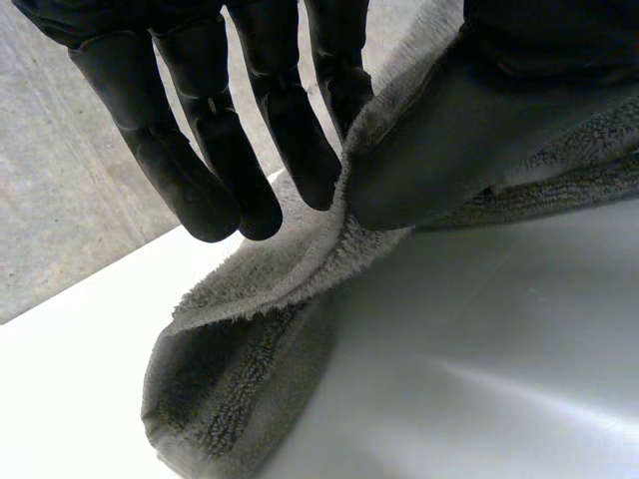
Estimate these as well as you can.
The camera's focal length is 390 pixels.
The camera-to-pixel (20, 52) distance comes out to 494 mm.
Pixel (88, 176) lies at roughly 545 mm from the camera.
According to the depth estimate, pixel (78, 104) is 534 mm from the camera.
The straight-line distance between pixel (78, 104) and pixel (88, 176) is 98 mm.
